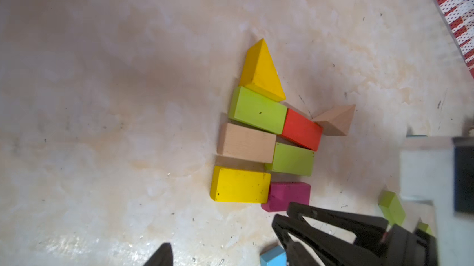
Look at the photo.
Prompt: Counting the tan triangle near (335, 120) and the yellow block near (259, 79), how many lie further right in the image than the yellow block near (259, 79): one or none?
Response: One

Prompt: With the origin at the lime green block near (254, 109) and x increasing to the left in the image, is the tan triangle near (335, 120)'s x coordinate negative or positive?
Response: Negative

